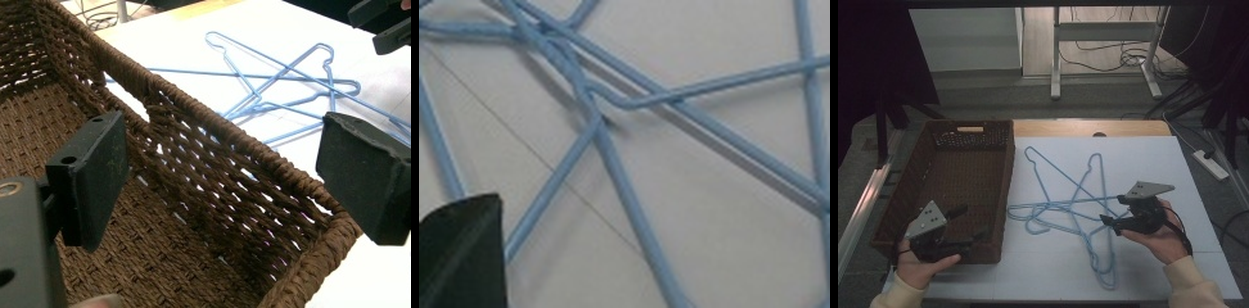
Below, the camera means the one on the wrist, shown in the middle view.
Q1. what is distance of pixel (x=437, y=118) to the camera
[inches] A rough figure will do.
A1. Roughly 10 in from the viewpoint.

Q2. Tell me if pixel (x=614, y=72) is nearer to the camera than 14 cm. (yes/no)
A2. no

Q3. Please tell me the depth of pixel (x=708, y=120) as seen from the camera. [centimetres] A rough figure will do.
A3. It's roughly 23 cm from the lens.

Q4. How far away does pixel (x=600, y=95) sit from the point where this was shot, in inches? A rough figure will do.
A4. Its depth is about 10 in.

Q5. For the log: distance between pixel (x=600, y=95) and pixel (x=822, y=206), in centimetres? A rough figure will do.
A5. It's about 9 cm.

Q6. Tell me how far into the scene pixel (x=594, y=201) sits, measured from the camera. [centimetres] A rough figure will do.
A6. 22 cm.

